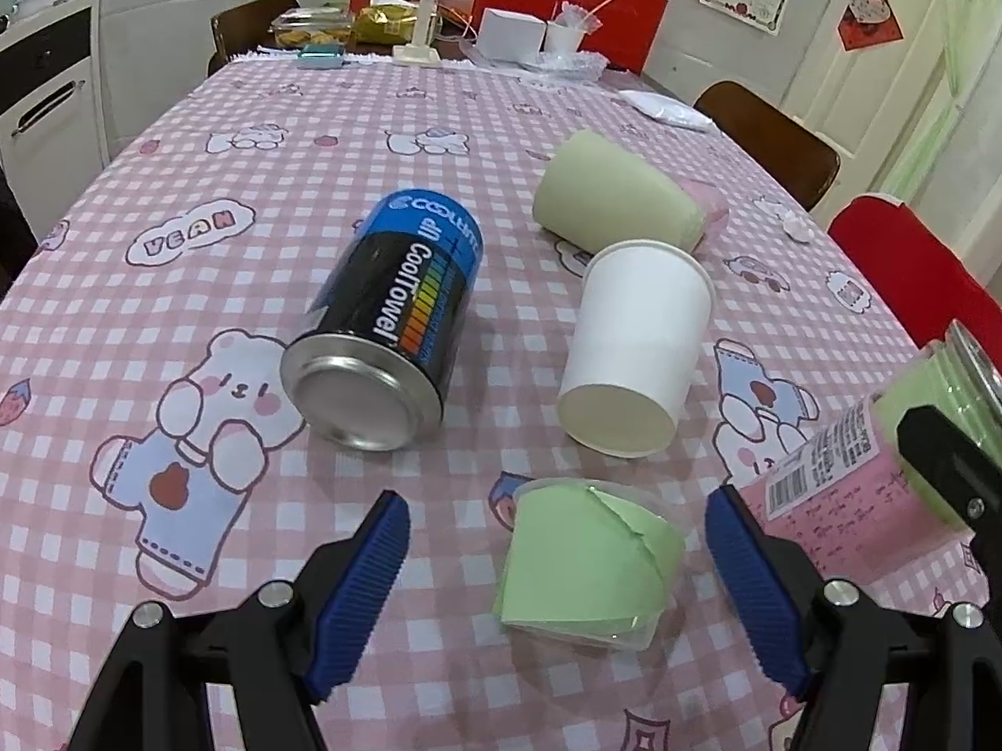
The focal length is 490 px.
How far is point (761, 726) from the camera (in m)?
0.147
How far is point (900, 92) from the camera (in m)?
1.490
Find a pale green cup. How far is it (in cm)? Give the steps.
Pixel: (614, 202)
Edge pixels: (544, 169), (697, 245)
Size in the image = √((697 - 544)² + (245 - 169)²) = 171 px
Physical size ≈ 10.8 cm
Depth = focal length × physical size / size in the image = 490 × 10.8 / 171 = 30.9 cm
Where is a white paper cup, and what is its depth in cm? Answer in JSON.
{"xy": [633, 347], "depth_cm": 19.8}
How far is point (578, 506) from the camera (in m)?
0.140
